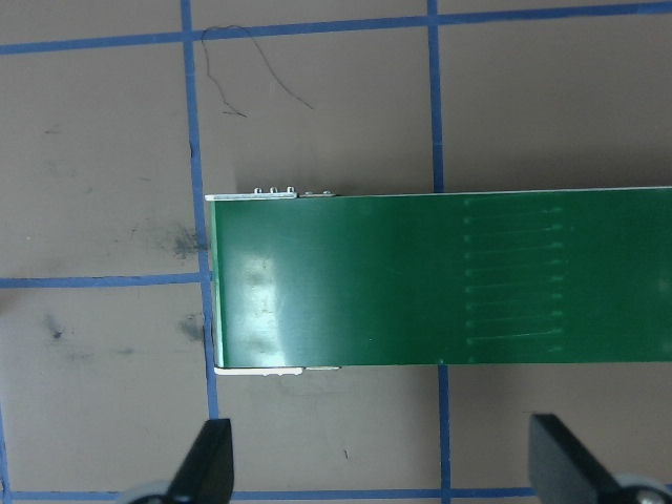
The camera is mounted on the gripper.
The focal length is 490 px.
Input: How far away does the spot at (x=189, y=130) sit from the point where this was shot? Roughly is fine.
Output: Estimated at 0.49 m.
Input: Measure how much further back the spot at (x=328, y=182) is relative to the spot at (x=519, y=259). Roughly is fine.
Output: That's about 0.07 m.
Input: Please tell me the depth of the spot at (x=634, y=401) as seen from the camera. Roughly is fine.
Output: Looks like 0.49 m.
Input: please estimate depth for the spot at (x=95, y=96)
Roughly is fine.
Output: I'd estimate 0.49 m.
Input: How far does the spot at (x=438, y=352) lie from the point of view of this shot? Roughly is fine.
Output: Close to 0.42 m.
